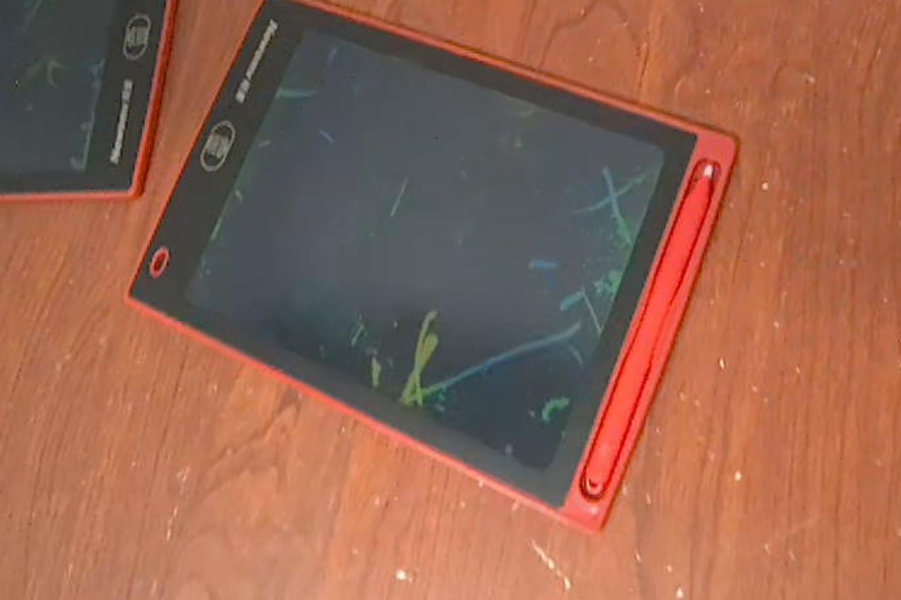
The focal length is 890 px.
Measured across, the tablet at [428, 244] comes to 0.14 meters.
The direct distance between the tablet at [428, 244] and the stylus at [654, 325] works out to 0.09 meters.
